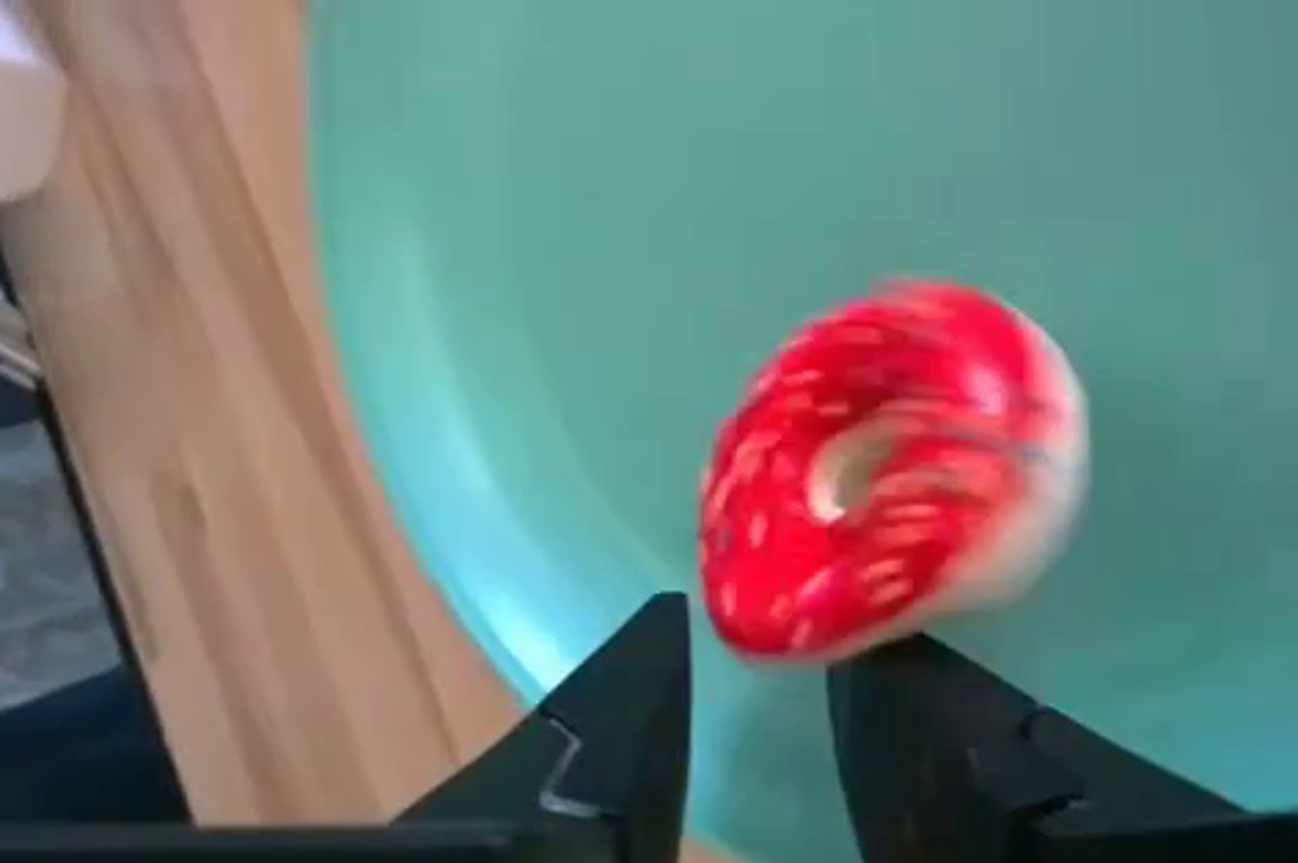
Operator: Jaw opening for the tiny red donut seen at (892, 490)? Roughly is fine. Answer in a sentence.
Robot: I'd estimate 4 centimetres.
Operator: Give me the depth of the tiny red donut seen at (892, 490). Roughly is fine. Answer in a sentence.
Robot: That's 9 centimetres.
